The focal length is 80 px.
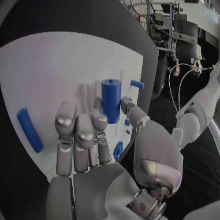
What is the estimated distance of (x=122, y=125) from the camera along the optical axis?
0.291 meters

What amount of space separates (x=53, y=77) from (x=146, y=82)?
1.477 feet

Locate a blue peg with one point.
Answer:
(30,129)

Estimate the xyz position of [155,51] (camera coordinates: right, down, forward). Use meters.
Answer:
(0.289, -0.316, 0.407)

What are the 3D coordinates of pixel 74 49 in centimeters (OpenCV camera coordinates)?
(-5.3, -7.2, 9.6)

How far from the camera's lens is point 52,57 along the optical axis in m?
0.077

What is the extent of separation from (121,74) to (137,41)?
131mm

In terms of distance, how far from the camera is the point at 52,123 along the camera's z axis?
10.0cm

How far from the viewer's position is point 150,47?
32.7 centimetres

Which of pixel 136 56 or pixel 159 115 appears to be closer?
pixel 136 56

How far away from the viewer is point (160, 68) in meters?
1.109

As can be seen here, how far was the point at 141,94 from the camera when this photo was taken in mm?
396

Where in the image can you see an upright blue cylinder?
[110,98]

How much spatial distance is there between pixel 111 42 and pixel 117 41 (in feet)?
0.084

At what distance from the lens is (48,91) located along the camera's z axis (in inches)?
3.35

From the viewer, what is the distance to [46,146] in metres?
0.097

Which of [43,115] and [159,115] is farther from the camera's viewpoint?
[159,115]

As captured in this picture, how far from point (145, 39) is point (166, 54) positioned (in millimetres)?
1202
